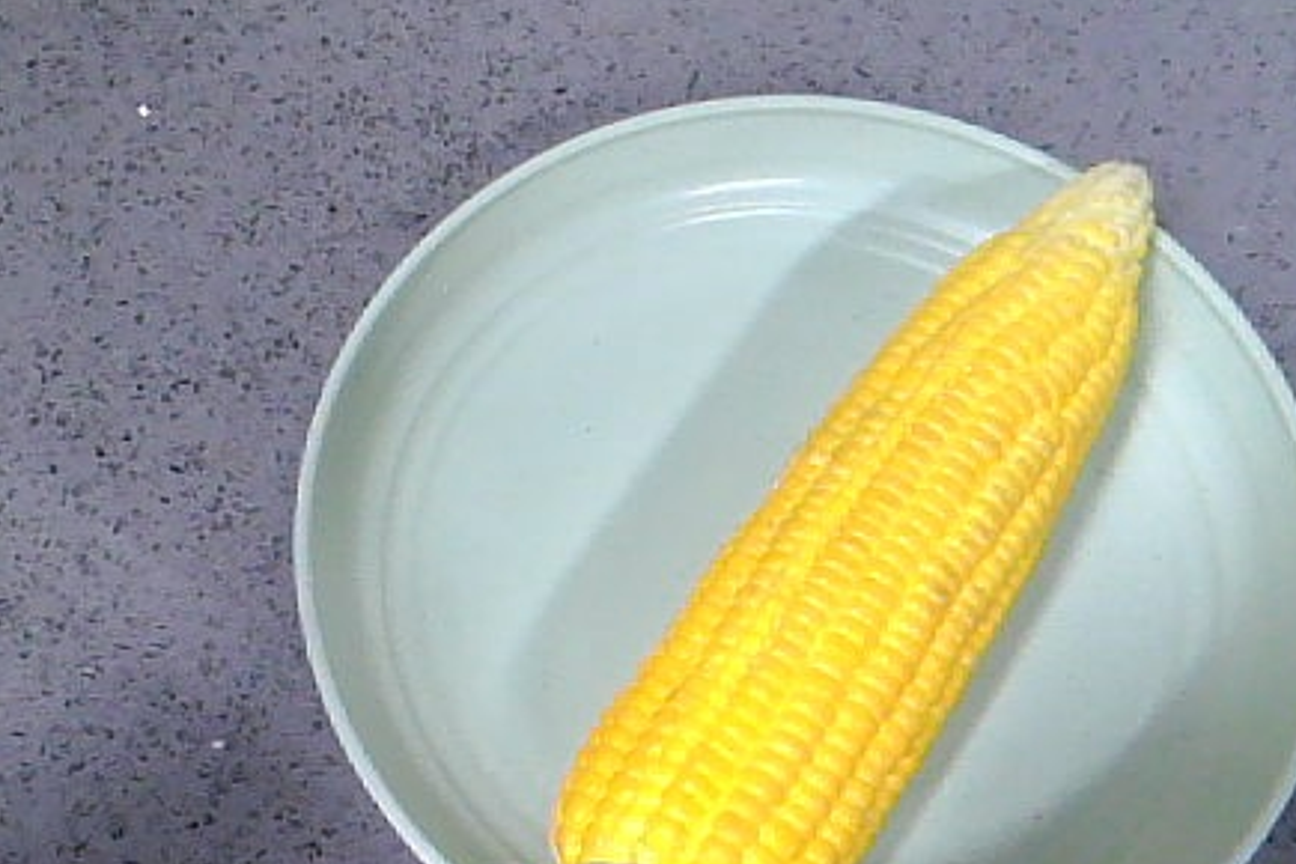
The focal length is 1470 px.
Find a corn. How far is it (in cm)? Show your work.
Position in the image: (749, 767)
Opposite edges: (782, 478), (1000, 623)
Size in pixels = √((1000 - 782)² + (623 - 478)²) = 262 px
Physical size ≈ 4.7 cm
Depth = focal length · physical size / size in pixels = 1470 · 4.7 / 262 = 26.4 cm
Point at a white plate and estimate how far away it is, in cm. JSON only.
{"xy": [570, 394], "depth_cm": 31.5}
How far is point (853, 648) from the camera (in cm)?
24.9
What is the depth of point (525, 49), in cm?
36.0
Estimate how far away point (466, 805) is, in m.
0.274
